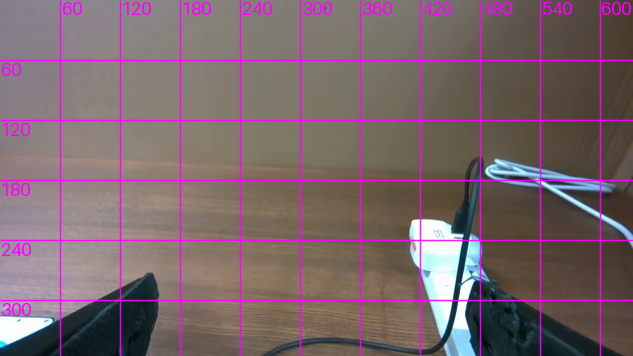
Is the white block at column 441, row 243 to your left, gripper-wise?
no
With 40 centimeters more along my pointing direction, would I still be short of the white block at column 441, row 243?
no
